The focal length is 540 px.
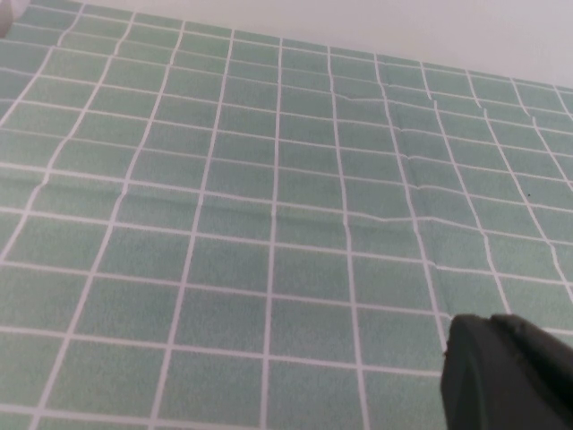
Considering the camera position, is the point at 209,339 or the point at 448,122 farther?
the point at 448,122

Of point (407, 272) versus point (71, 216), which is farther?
point (71, 216)

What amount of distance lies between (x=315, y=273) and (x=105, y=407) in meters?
0.147

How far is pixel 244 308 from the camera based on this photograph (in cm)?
33.1

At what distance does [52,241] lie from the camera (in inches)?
14.69

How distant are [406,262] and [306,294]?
0.072 m

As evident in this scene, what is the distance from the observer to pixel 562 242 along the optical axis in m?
0.395

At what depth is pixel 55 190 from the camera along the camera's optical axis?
1.341 feet

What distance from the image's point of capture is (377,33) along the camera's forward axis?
597mm

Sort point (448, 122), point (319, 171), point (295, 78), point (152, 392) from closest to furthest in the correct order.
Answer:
point (152, 392) < point (319, 171) < point (448, 122) < point (295, 78)

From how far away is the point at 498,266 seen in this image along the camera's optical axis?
366mm

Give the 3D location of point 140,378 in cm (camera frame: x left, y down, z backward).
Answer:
(7.7, 8.5, -29.4)

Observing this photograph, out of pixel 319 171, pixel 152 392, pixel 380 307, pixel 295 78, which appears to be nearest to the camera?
pixel 152 392

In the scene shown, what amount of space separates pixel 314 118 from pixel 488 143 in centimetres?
15.8

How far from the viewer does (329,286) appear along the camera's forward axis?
1.130ft

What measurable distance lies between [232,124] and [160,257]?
187mm

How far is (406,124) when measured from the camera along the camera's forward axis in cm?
50.0

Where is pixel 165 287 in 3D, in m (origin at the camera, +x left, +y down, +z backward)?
(0.075, 0.041, -0.344)

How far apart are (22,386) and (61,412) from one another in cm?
2.9

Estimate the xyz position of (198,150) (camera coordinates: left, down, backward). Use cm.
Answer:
(7.4, -6.2, -47.3)

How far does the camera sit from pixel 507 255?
1.233 feet

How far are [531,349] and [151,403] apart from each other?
0.231 metres

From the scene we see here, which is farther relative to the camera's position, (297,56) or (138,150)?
(297,56)
